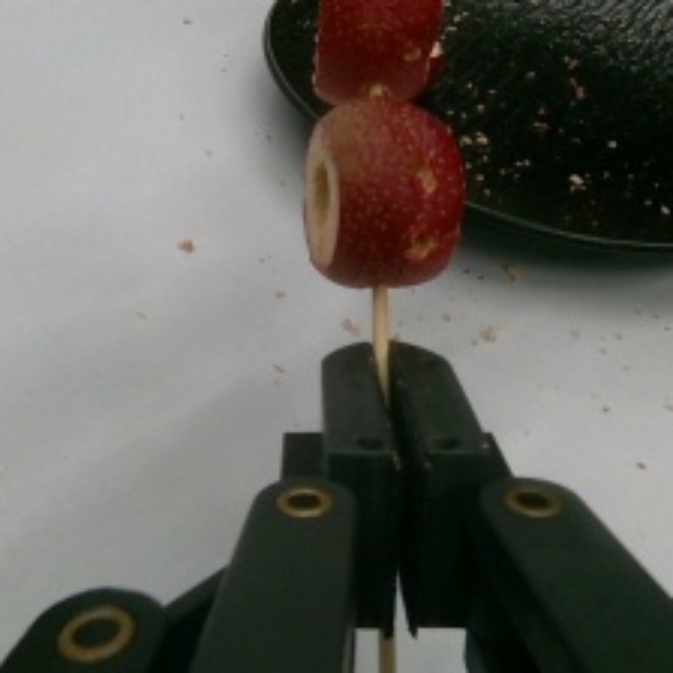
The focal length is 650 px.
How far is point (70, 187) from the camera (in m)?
0.202
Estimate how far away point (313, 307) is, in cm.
18.1
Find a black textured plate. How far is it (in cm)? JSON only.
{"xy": [647, 142], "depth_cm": 24.0}
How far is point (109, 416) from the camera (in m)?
0.152
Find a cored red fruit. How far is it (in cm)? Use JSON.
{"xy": [386, 190], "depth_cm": 8.0}
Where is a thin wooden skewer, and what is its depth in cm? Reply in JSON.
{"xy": [380, 353], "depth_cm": 9.8}
